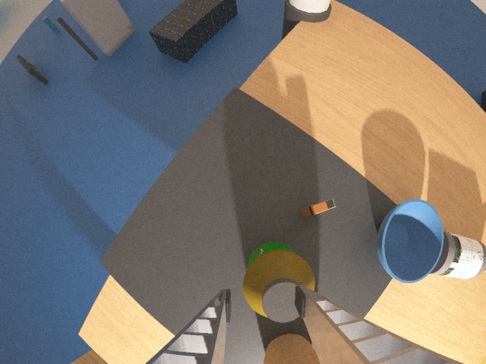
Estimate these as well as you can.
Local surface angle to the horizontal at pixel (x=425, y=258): 69 degrees
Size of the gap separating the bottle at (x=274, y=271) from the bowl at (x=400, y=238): 9.1 centimetres
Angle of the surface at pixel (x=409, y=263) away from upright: 32 degrees
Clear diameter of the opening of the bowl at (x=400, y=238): 9.6 centimetres
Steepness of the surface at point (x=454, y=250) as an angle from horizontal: 10 degrees
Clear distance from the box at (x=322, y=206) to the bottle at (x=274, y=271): 4.2 centimetres
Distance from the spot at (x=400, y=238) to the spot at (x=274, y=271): 21.7 centimetres
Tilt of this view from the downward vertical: 11 degrees
